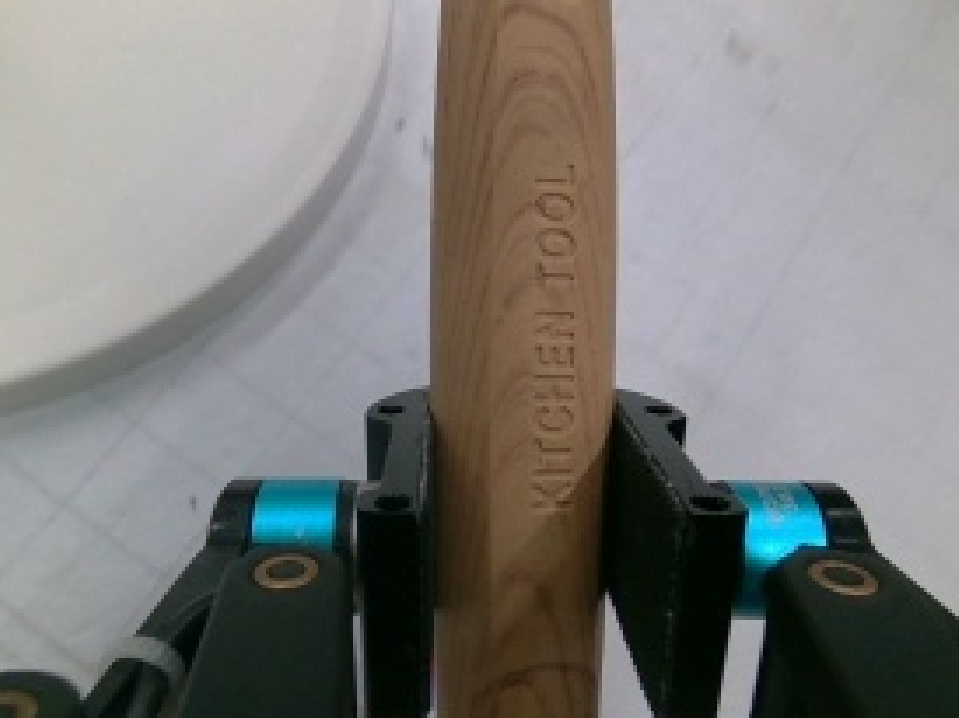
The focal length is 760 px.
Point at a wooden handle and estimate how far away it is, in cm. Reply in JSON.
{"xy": [523, 120], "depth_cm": 7.8}
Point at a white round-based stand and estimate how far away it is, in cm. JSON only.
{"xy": [15, 180], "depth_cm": 14.8}
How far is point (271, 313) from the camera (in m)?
0.161
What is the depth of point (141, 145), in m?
0.154
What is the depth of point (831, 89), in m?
0.204
